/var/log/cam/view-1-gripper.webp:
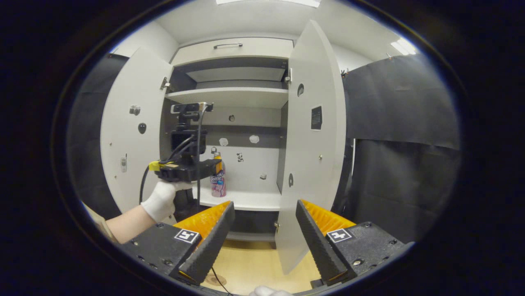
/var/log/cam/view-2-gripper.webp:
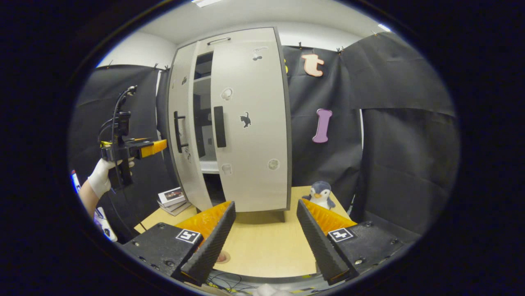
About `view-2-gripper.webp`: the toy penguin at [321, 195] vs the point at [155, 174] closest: the toy penguin at [321, 195]
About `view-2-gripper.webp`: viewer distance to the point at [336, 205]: 61.9 cm
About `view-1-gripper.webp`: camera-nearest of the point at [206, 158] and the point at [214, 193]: the point at [214, 193]
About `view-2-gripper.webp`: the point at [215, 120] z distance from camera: 41.1 cm
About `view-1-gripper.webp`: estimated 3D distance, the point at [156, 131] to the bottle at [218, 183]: 34.0 cm
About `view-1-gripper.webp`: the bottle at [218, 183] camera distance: 48.6 cm
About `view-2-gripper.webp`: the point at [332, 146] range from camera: 94.9 cm
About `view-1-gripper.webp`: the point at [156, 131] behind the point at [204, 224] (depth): 27.2 cm
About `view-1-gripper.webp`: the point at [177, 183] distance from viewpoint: 21.5 cm
